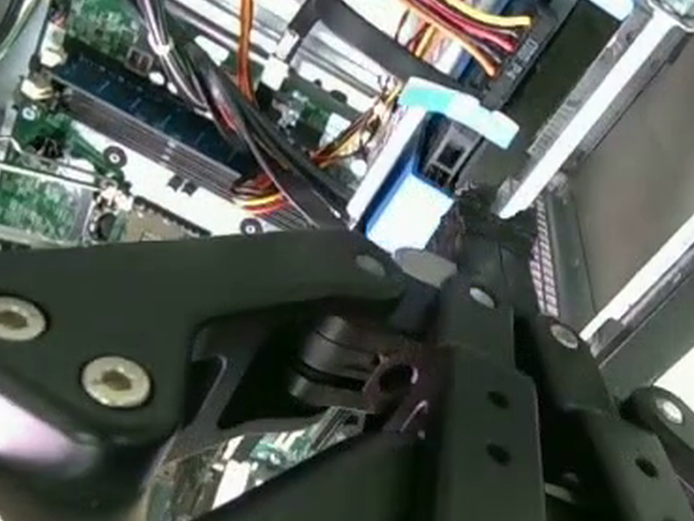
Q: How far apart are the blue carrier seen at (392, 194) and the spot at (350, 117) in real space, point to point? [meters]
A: About 0.149 m
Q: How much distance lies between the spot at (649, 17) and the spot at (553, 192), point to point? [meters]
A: About 0.186 m
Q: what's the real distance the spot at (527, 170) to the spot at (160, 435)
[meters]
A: About 0.161 m
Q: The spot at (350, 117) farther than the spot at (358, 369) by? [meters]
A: About 0.250 m
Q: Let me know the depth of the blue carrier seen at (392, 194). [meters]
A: About 0.221 m
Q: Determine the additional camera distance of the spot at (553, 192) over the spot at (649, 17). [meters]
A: About 0.182 m
